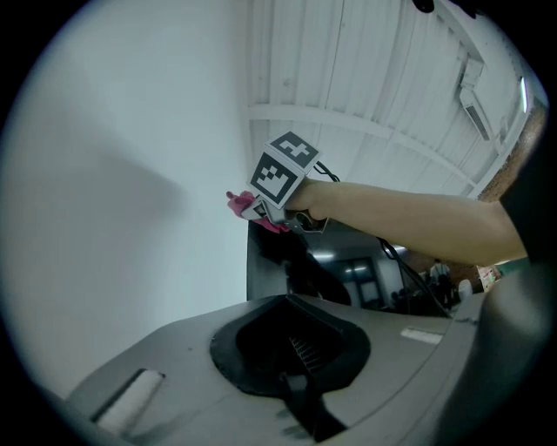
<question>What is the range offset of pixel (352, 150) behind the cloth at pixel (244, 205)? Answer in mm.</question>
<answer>1119</answer>
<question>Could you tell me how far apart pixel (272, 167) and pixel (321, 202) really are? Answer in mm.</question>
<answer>85</answer>
